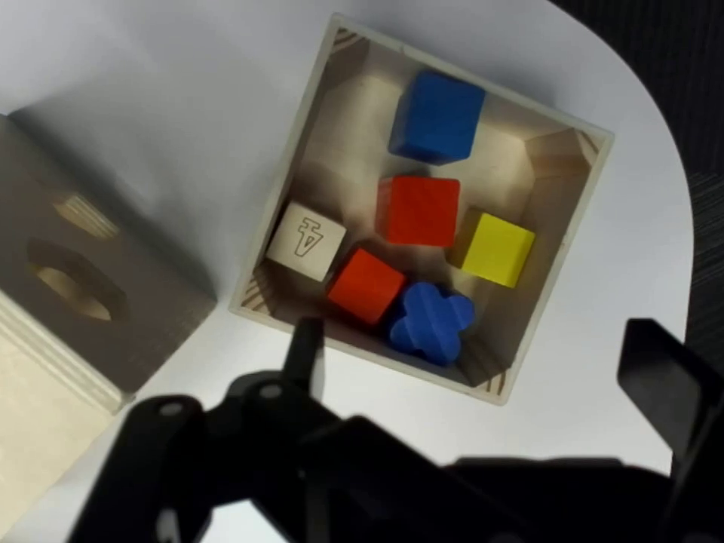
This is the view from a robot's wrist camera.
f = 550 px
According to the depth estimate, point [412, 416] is 32.0 centimeters from the camera.
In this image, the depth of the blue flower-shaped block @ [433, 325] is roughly 26.5 centimeters.
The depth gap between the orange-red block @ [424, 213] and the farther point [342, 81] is 4.3 centimeters.
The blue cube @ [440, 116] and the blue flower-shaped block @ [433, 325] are 9.6 centimeters apart.
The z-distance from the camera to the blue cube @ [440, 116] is 23.7 centimeters.
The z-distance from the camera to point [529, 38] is 29.1 centimeters.
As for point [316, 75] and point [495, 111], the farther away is point [495, 111].
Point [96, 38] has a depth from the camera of 27.7 centimeters.
